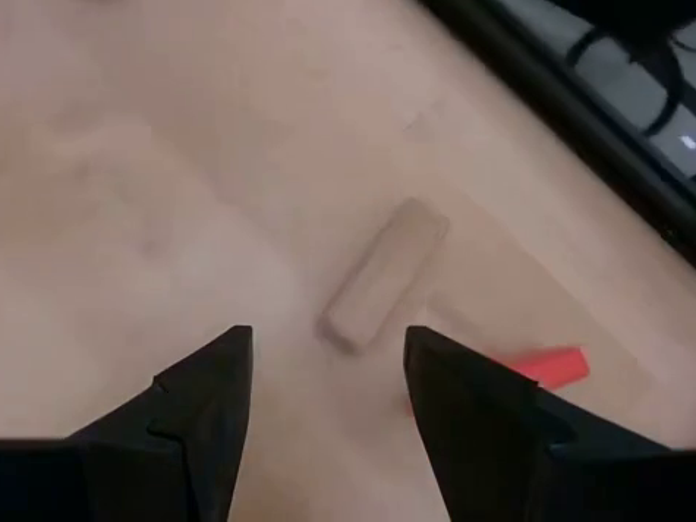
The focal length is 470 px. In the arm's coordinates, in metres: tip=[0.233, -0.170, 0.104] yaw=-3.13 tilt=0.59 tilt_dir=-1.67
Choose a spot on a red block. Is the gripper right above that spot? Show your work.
Red block: pixel (544, 367)
Going straight down, the gripper lands at: (294, 355)
Error right in the picture: about 0.108 m
Error up in the picture: about -0.005 m
Picture right, in the arm's axes = (cos(yaw), sin(yaw)) = (cos(-3.13), sin(-3.13)) = (-1.000, -0.012)
Picture up, in the arm's axes = (-sin(yaw), cos(yaw)) = (0.012, -1.000)
Move = error right * picture right + error up * picture up = 0.108 * (-1.000, -0.012) + (-0.005) * (0.012, -1.000) = (-0.108, 0.004) m
Goal = tip + move = (0.233, -0.170) + (-0.108, 0.004) = (0.125, -0.166) m
Distance to move = sqrt((-0.108)^2 + 0.004^2) = 0.108 m
Lined up (within 0.02 m)? 0.108 >= 0.02, so no
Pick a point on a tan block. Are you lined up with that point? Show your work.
Tan block: pixel (386, 273)
Going straight down, the gripper lands at: (294, 355)
Error right in the picture: about 0.043 m
Error up in the picture: about 0.038 m
Picture right, in the arm's axes = (cos(yaw), sin(yaw)) = (cos(-3.13), sin(-3.13)) = (-1.000, -0.012)
Picture up, in the arm's axes = (-sin(yaw), cos(yaw)) = (0.012, -1.000)
Move = error right * picture right + error up * picture up = 0.043 * (-1.000, -0.012) + 0.038 * (0.012, -1.000) = (-0.043, -0.039) m
Goal = tip + move = (0.233, -0.170) + (-0.043, -0.039) = (0.190, -0.209) m
Distance to move = sqrt((-0.043)^2 + (-0.039)^2) = 0.058 m
Lined up (within 0.02 m)? 0.058 >= 0.02, so no
